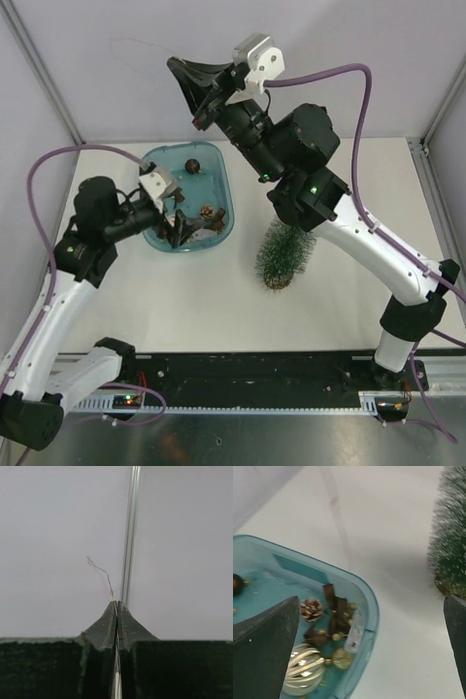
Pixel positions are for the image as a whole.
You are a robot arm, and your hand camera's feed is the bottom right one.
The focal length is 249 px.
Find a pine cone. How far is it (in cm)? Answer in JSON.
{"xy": [311, 607], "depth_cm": 44.8}
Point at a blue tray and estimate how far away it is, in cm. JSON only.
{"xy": [264, 542], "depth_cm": 46.7}
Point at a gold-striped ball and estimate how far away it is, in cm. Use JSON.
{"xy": [302, 668], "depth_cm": 37.0}
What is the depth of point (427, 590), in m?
0.47
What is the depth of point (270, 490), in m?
0.64
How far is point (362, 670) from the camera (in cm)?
35.2
